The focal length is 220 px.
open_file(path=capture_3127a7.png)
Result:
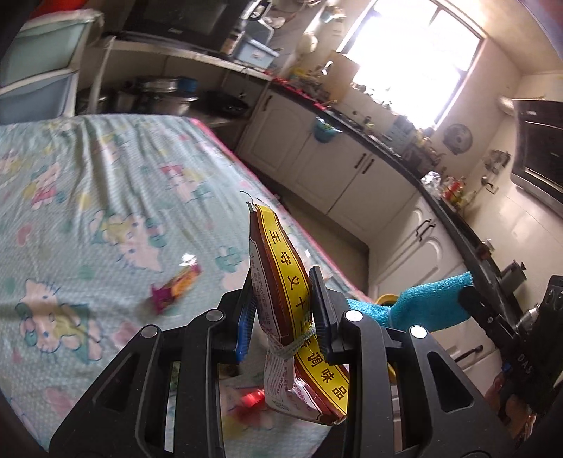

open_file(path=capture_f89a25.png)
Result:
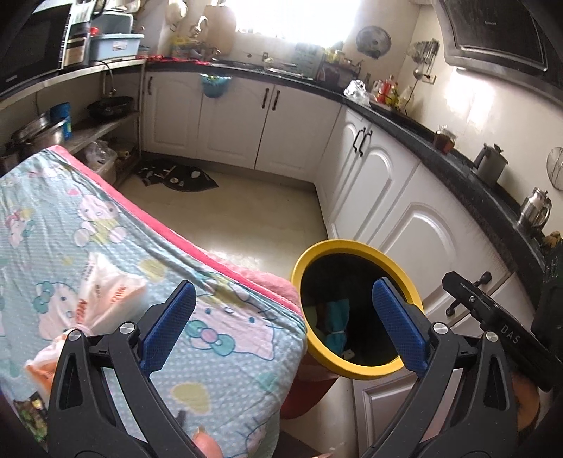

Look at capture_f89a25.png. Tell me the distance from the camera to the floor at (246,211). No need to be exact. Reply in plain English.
123 cm or so.
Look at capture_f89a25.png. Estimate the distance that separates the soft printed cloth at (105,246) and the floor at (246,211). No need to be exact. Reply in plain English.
About 103 cm.
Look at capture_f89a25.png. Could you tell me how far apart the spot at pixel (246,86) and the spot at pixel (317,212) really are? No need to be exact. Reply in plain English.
Best guess: 90 cm.
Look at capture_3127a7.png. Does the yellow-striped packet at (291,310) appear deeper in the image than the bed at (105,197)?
No
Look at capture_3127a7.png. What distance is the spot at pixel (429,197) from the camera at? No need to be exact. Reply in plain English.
Close to 102 cm.
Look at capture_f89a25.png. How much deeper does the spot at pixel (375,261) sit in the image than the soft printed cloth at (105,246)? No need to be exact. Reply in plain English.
21 cm behind.
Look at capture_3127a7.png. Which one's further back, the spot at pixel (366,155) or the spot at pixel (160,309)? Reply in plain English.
It's the spot at pixel (366,155).
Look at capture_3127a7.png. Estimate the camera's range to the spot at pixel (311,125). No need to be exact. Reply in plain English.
I'd estimate 133 cm.
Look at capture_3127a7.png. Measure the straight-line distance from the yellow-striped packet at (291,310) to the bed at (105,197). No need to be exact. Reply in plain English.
It's about 33 cm.
